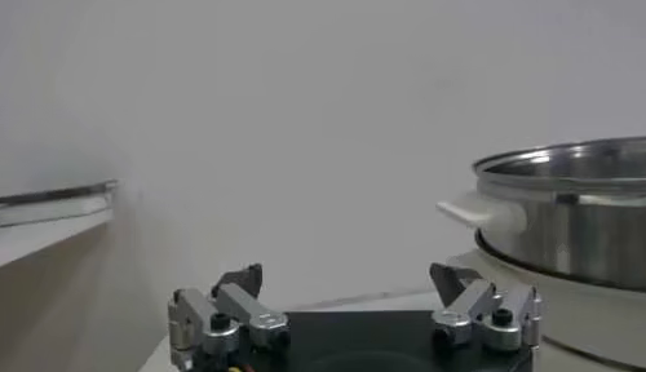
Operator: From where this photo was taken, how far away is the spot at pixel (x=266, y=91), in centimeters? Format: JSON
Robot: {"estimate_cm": 62.4}
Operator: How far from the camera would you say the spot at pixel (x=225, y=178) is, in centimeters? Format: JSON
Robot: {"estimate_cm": 64.0}
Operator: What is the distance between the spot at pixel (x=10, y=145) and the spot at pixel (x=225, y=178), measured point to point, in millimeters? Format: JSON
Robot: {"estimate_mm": 319}
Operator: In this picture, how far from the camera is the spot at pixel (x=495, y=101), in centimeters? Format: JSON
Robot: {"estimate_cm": 63.5}
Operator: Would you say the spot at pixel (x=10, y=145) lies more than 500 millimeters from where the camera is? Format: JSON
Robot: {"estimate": true}
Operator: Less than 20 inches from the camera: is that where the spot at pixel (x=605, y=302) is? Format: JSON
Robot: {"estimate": true}
